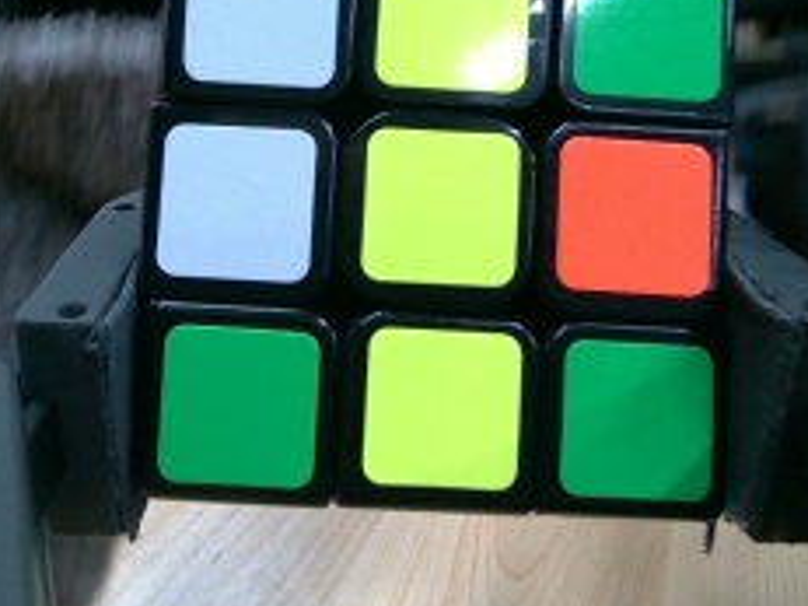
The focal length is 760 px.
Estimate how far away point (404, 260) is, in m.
0.083
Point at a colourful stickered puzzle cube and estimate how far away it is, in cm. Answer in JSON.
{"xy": [435, 341], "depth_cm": 8.3}
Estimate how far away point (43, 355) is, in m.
0.073
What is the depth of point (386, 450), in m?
0.083
